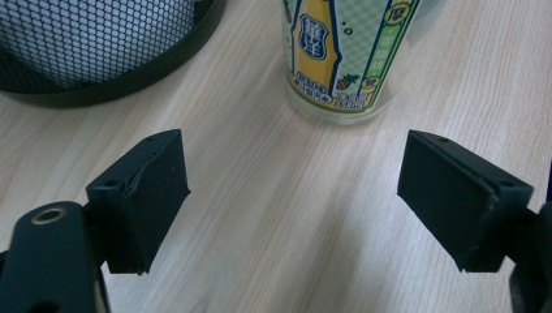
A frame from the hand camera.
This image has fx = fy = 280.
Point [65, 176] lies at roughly 16.2 cm from the camera.
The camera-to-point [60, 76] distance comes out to 16.7 cm.
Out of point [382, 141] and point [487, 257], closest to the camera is point [487, 257].
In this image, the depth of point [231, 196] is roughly 15.3 cm.
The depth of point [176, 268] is 14.2 cm.
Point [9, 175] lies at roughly 16.4 cm from the camera.
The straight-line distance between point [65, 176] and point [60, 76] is 6.0 cm.
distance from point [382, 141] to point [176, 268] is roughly 12.8 cm
